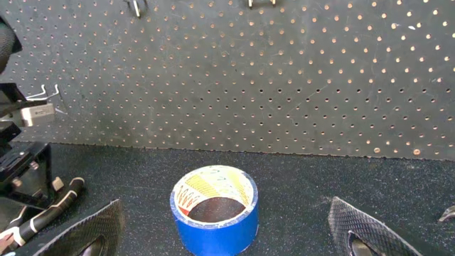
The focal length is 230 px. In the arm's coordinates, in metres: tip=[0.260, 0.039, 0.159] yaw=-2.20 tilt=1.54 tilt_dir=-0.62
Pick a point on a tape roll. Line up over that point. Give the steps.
Tape roll: pixel (212, 209)
Where the gripper would land: below the picture
Gap right in the picture ≈ -0.030 m
Gap up in the picture ≈ 0.128 m
Picture right, in the arm's axes = (cos(yaw), sin(yaw)) = (cos(-2.20), sin(-2.20)) = (-0.589, -0.808)
Picture up, in the arm's axes = (-sin(yaw), cos(yaw)) = (0.808, -0.589)
Move = gap right * picture right + gap up * picture up = -0.030 * (-0.589, -0.808) + 0.128 * (0.808, -0.589) = (0.121, -0.051) m
Target = tip + move = (0.260, 0.039) + (0.121, -0.051) = (0.381, -0.012) m
Length of the move = sqrt(0.121^2 + (-0.051)^2) = 0.131 m
Already lined up (within 0.02 m)? 0.131 >= 0.02, so no
